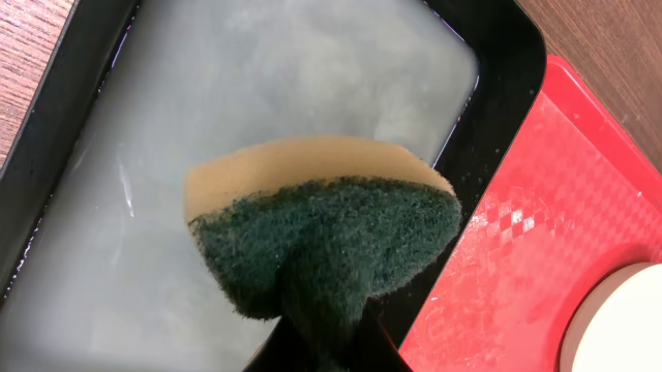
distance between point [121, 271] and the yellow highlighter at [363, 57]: not visible
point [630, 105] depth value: 28.4 centimetres
